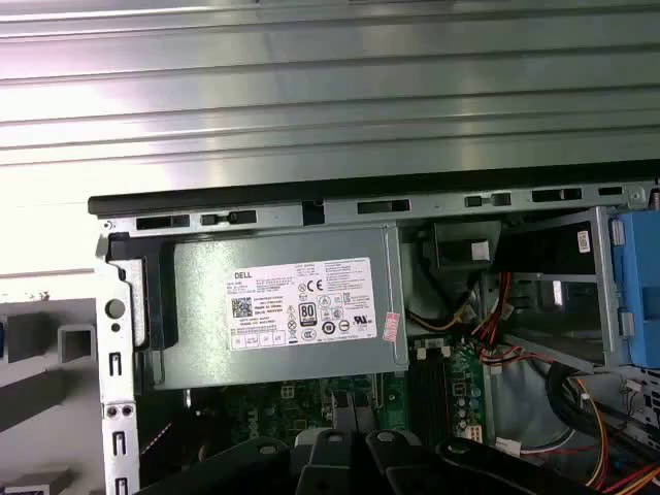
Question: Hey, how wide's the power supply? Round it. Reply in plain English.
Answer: Something like 8 cm.

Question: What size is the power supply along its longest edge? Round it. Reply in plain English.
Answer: That's around 12 cm.

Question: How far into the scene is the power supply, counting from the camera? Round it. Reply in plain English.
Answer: Roughly 21 cm.

